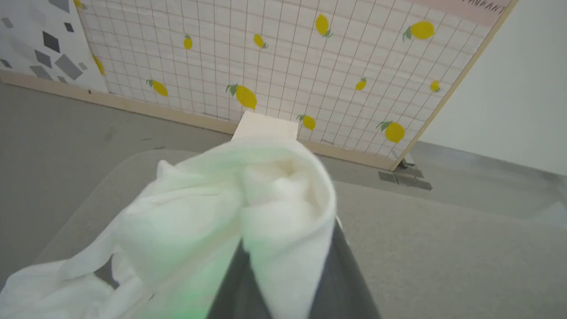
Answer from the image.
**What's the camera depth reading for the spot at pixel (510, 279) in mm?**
About 319 millimeters.

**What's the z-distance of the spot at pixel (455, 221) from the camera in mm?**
About 393 millimeters.

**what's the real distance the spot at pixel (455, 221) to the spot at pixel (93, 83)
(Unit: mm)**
About 1257 millimeters.

